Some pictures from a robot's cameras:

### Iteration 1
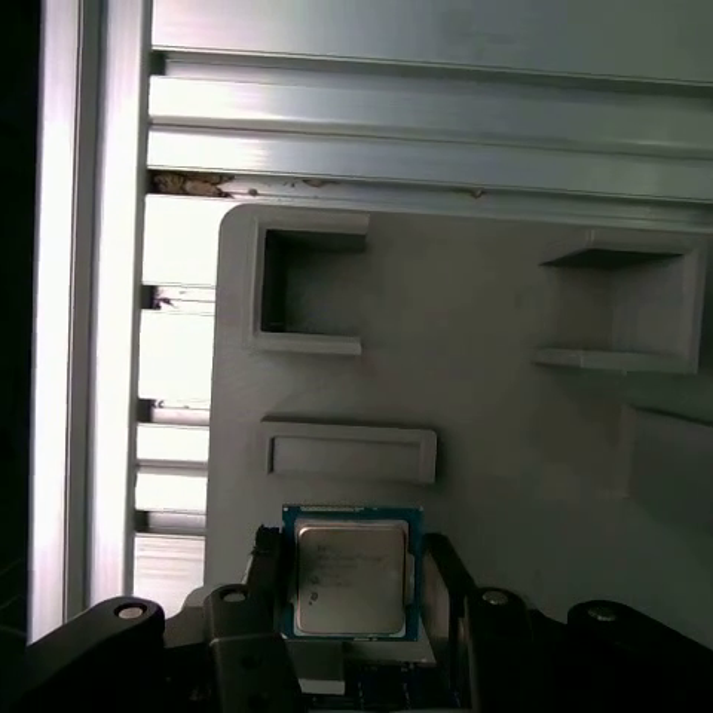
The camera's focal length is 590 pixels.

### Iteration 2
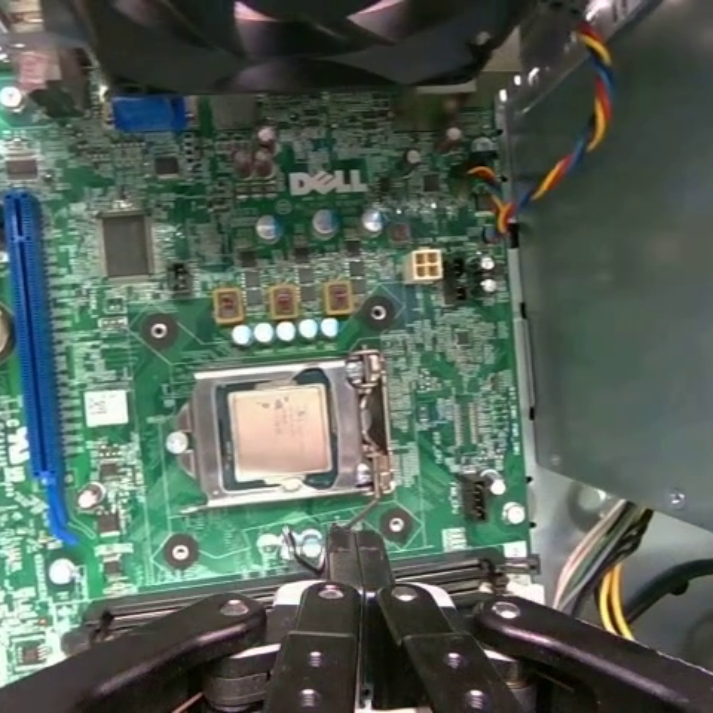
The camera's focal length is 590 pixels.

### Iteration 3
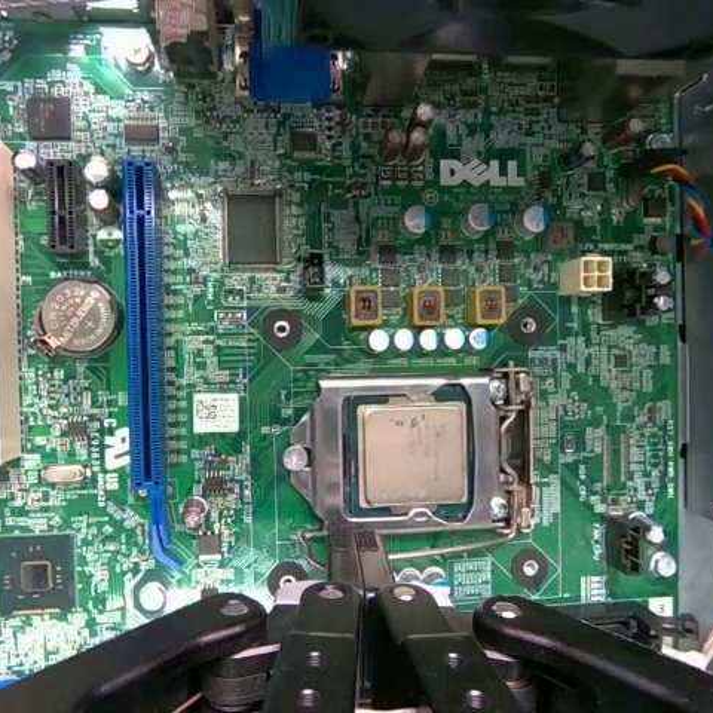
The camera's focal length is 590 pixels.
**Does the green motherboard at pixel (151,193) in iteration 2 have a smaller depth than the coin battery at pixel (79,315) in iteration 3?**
no

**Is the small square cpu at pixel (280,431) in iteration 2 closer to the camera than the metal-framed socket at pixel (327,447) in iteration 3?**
no

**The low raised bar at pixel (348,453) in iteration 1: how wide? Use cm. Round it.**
2cm

